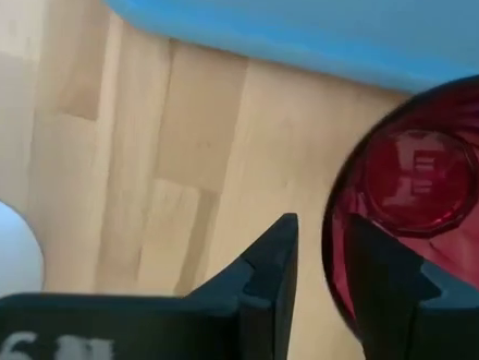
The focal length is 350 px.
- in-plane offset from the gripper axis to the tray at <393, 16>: Right: 0.047 m and up: 0.067 m.
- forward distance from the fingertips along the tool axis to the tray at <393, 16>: 0.109 m.
